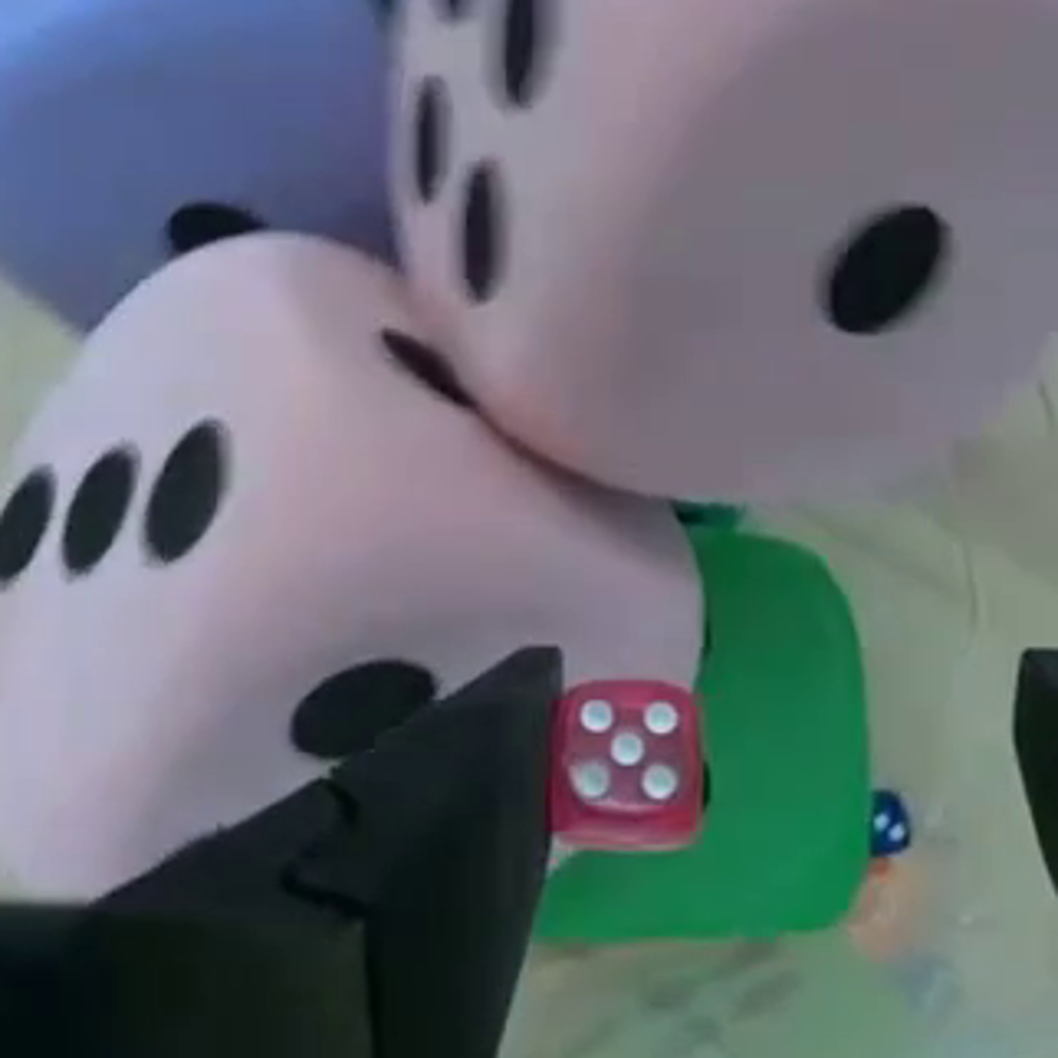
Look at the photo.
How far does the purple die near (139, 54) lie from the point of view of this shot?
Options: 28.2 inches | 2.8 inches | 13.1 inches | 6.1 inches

6.1 inches

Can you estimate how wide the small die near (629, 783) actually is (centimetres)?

1.3 centimetres.

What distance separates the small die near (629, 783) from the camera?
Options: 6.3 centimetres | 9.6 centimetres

9.6 centimetres

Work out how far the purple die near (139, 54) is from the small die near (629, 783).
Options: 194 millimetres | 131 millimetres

131 millimetres

